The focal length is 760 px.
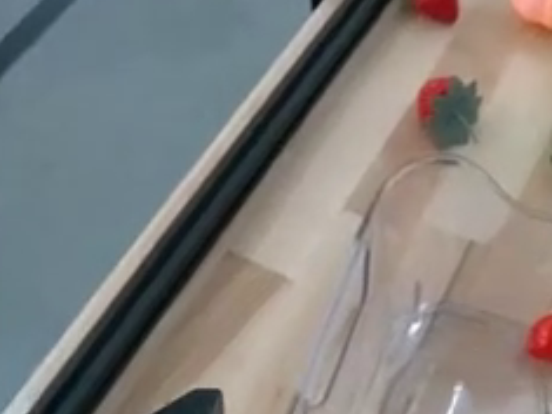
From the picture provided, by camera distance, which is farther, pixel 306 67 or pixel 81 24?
pixel 81 24

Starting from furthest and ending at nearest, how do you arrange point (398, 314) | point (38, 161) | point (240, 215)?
point (38, 161) → point (240, 215) → point (398, 314)

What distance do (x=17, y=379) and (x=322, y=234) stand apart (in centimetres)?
106.7

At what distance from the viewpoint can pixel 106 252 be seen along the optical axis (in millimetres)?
1478

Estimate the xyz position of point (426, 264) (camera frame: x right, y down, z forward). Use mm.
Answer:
(84, 32, 416)

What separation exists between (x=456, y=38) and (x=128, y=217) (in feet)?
3.593

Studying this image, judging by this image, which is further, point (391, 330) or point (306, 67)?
point (306, 67)

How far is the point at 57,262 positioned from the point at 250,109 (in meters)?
1.091

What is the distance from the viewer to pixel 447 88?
1.480 feet

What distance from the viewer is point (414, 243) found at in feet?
1.394

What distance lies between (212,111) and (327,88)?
3.871 feet

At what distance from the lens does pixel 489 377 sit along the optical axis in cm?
37.2

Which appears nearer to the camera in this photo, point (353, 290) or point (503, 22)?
point (353, 290)

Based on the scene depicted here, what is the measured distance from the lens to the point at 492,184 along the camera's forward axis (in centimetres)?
44.1

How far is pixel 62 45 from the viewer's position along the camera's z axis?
6.073 ft

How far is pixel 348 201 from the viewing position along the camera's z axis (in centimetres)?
44.6

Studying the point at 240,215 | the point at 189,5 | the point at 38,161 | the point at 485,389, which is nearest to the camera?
the point at 485,389

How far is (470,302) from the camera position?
398mm

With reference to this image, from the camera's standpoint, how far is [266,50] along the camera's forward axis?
1747 mm

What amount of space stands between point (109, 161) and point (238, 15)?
0.483 metres

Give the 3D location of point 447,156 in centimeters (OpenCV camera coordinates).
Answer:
(10.4, -3.0, 45.7)

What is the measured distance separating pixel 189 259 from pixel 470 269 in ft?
0.510

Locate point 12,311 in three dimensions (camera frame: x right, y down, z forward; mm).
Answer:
(-480, 196, 1433)
